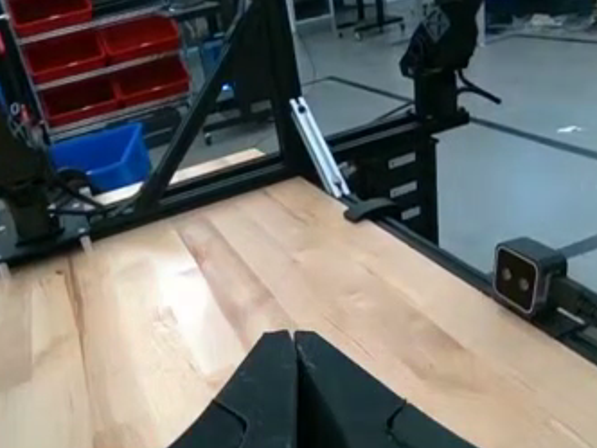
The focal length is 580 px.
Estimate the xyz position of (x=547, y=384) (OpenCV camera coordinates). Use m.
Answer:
(0.164, 0.107, 0.398)

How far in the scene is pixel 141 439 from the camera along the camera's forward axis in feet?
1.318

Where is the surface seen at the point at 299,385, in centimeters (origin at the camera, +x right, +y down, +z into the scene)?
(0.0, 2.4, 8.4)

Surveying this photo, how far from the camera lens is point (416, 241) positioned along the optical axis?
0.603 metres

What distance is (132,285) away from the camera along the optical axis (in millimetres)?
619

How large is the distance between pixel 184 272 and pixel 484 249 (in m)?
1.815

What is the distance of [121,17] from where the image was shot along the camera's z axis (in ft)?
11.583

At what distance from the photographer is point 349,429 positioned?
6.9 cm

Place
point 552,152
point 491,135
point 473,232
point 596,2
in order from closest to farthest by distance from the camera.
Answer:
point 473,232 < point 552,152 < point 491,135 < point 596,2

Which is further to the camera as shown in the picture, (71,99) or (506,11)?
(506,11)

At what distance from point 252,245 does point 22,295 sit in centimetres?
27.2

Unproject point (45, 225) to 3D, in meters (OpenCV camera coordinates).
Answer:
(-0.325, 0.002, 0.720)

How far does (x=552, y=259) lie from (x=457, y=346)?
9.2 cm

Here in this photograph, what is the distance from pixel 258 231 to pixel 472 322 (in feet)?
0.977

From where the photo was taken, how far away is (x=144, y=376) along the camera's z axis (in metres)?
0.468

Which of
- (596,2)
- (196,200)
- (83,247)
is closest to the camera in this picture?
(83,247)

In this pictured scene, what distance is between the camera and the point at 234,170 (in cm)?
84.3

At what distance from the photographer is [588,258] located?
2.087 m

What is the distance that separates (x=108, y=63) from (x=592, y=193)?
9.022ft

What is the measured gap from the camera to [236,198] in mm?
797

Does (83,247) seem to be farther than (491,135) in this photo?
No

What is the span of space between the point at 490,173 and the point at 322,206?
7.548 feet

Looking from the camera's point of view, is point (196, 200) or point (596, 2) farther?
point (596, 2)
